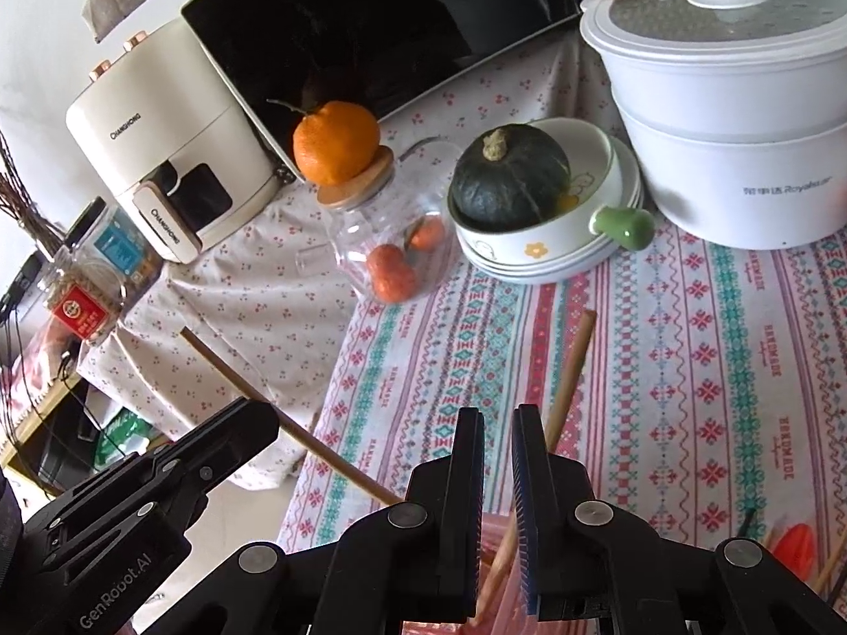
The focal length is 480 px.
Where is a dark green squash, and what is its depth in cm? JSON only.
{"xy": [509, 178], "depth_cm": 36.7}
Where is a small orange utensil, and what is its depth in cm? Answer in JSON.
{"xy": [798, 544], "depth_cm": 20.0}
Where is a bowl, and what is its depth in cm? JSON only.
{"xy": [545, 250], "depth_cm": 36.7}
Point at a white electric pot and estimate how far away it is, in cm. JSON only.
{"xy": [739, 133], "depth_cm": 25.7}
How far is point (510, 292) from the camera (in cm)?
42.8
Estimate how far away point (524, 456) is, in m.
0.096
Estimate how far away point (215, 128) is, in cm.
50.4
